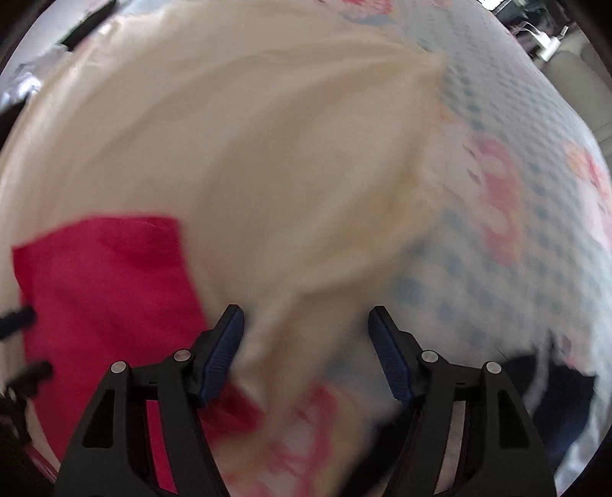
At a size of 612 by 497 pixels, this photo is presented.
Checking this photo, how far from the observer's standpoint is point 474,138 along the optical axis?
0.583ft

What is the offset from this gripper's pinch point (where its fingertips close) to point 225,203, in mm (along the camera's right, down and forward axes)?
(-48, -64, 3)

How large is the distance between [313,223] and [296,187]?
0.026 meters

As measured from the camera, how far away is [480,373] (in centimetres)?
6.1

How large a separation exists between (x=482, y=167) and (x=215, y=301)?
0.798 feet

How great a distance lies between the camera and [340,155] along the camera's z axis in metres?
0.146

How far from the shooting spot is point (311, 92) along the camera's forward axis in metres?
0.161

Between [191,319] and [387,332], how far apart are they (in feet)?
0.313

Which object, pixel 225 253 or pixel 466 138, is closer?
pixel 225 253

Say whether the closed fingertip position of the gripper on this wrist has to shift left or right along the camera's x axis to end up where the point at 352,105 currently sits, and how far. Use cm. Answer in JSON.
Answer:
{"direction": "right", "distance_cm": 3.6}

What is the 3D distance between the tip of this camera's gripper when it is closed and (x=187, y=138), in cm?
14.6

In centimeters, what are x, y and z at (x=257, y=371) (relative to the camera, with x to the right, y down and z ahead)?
(-2.3, 5.9, 10.3)

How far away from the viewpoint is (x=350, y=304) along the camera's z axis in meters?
0.120

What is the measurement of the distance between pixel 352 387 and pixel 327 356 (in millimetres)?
24

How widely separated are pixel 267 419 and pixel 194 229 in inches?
4.40

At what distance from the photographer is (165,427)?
0.042 metres

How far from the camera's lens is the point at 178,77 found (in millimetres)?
158

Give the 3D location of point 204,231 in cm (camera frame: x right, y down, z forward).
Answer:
(-5.8, -1.1, 12.7)

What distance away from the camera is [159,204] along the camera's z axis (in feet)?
0.420

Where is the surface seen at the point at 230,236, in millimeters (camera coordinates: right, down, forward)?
(-42, -8, 127)

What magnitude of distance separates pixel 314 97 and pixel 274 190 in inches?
3.64

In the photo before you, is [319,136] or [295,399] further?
[319,136]

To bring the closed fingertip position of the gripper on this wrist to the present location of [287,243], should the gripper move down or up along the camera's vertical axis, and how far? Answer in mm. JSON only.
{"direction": "up", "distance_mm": 40}

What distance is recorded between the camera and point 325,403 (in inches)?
4.14
